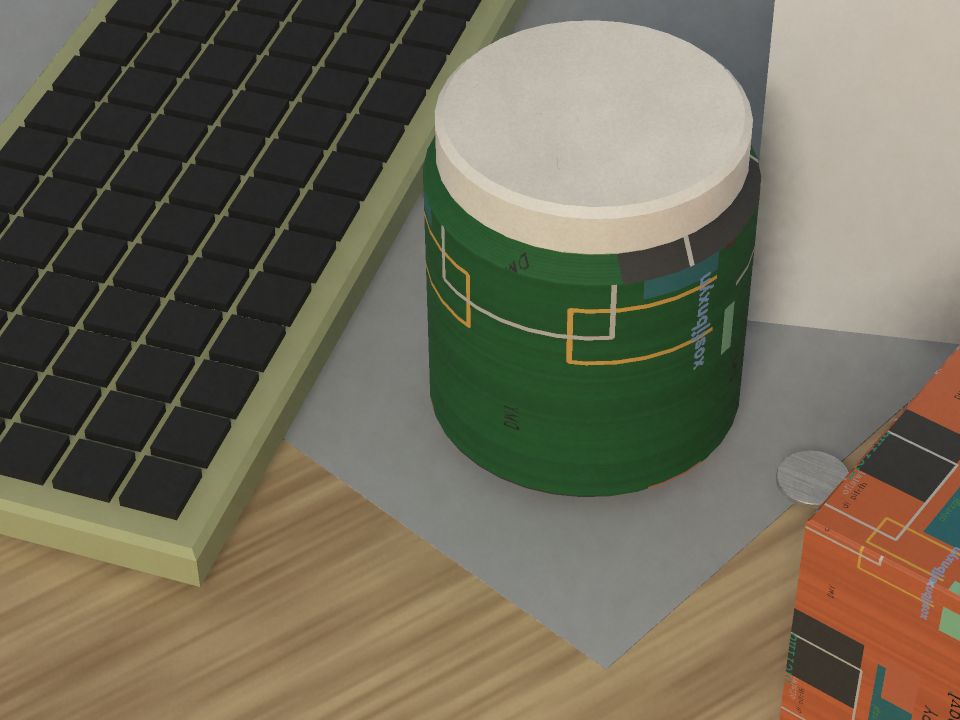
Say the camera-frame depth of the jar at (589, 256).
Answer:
55.0 cm
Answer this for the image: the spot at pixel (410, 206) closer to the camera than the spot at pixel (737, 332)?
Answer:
No
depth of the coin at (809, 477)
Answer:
61.2 cm
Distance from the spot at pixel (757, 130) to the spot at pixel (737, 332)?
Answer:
14.6 cm
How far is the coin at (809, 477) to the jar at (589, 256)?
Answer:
10.4 cm
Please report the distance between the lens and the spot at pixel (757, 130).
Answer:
72.2 cm
